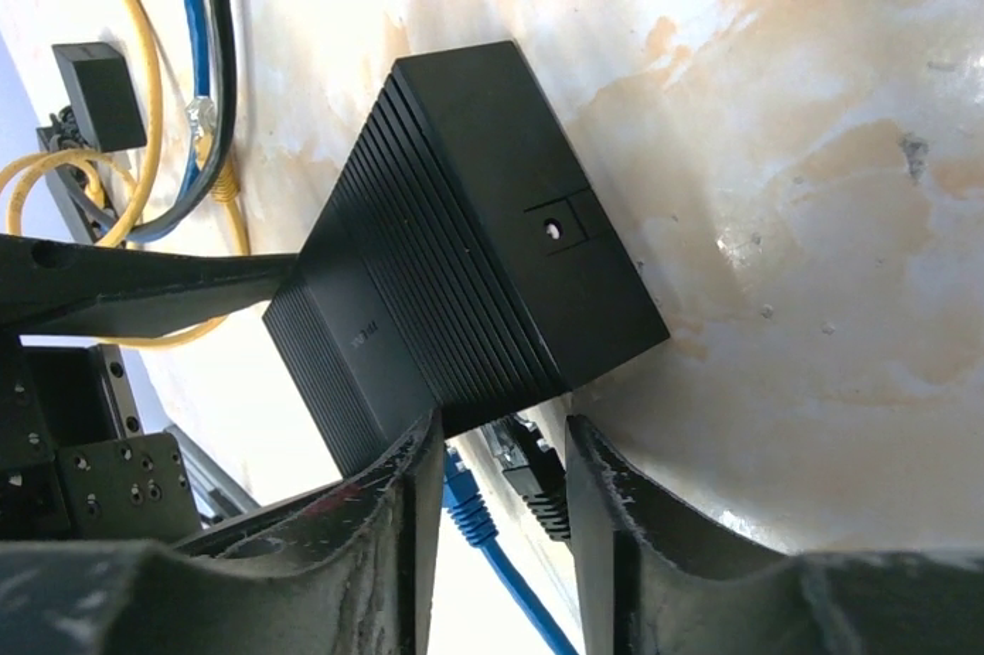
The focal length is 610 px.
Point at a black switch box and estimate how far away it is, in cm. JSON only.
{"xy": [92, 64], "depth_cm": 31.3}
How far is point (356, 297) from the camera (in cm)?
15.6
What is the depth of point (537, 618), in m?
0.178
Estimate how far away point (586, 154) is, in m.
0.118
